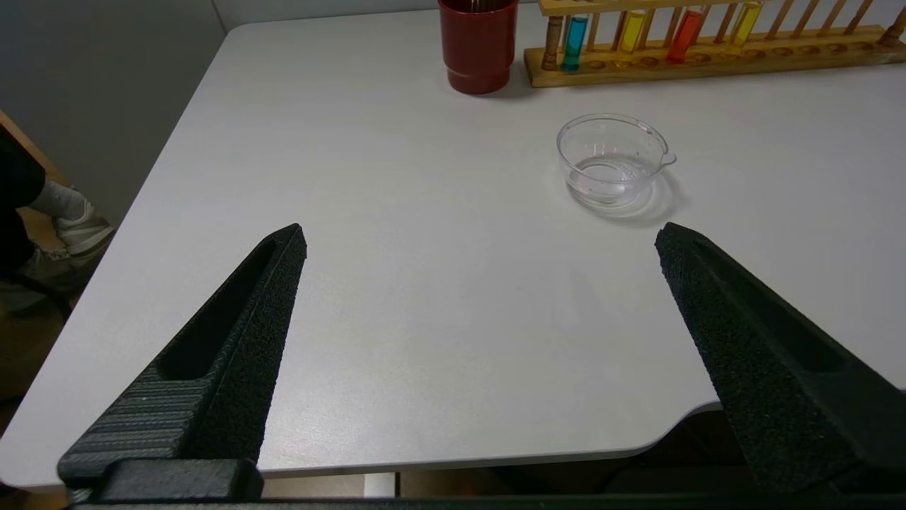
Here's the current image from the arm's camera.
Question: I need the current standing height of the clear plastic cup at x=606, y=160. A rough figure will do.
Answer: It stands 2 cm high.

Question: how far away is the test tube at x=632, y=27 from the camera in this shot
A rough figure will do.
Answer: 47 cm or so.

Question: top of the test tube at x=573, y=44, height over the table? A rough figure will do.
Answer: It reaches 6 cm.

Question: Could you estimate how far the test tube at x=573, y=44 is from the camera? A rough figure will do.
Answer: It's 48 cm away.

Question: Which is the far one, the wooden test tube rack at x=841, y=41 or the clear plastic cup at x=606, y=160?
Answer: The wooden test tube rack is the more distant one.

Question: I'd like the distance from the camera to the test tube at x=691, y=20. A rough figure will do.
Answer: About 46 cm.

